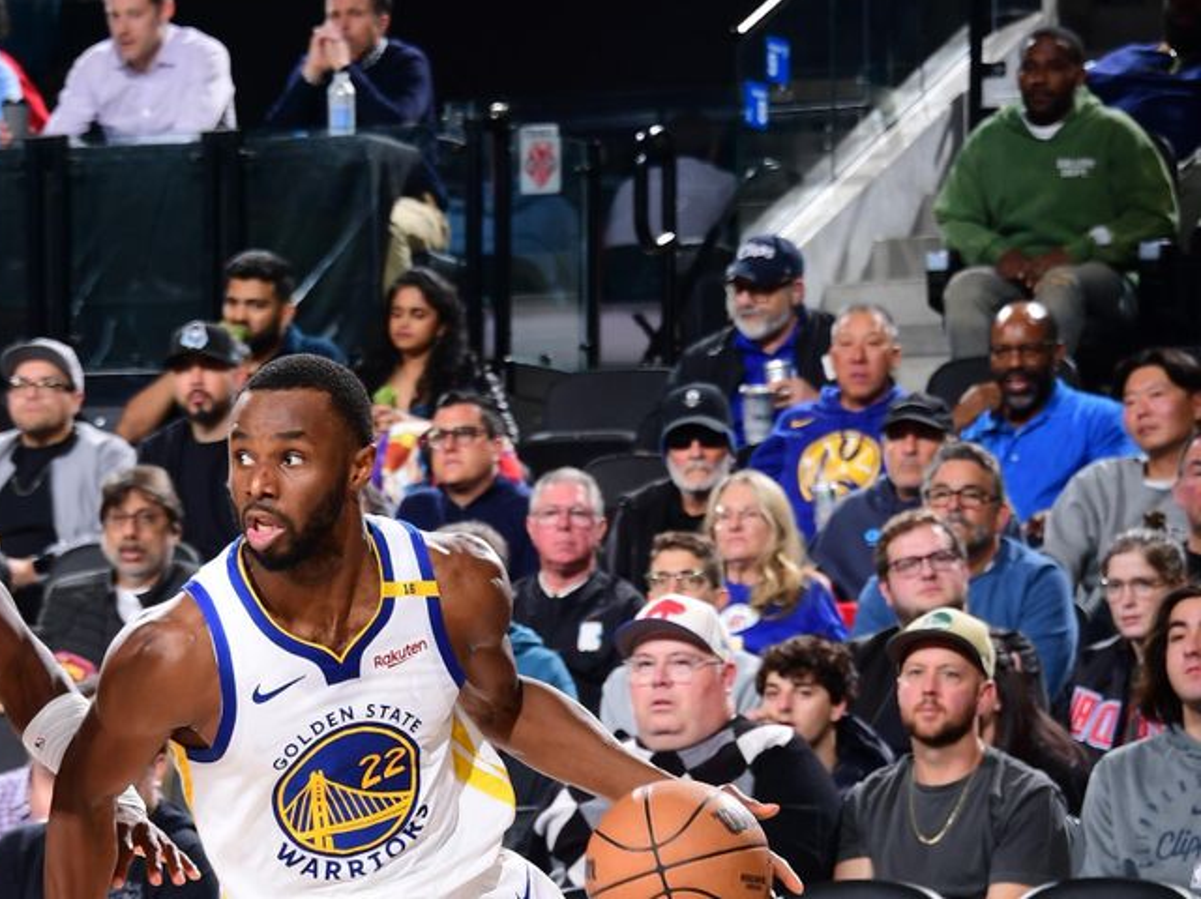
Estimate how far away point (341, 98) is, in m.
12.578
